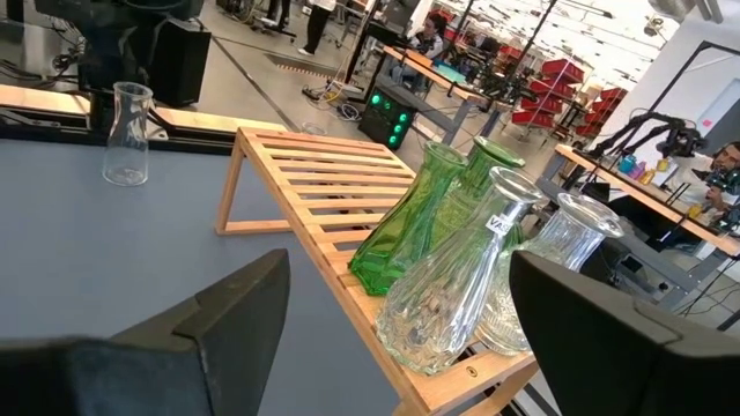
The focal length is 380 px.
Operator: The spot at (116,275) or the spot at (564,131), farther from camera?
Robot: The spot at (564,131)
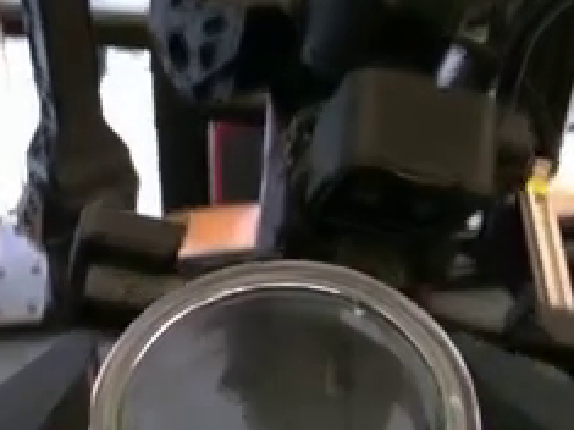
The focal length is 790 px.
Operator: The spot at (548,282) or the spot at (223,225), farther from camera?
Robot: The spot at (223,225)
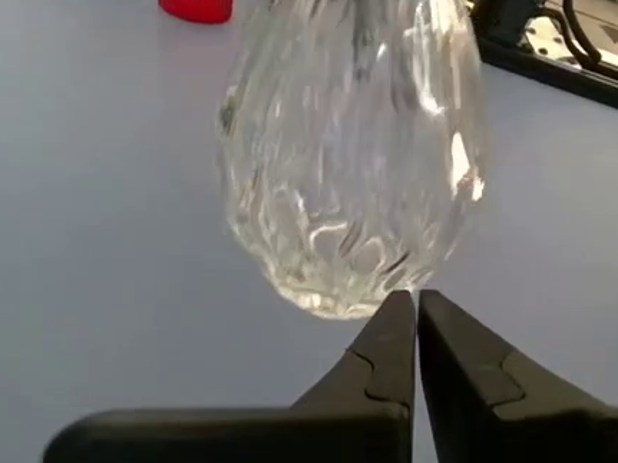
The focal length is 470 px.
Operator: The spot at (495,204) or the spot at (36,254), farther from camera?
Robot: The spot at (495,204)
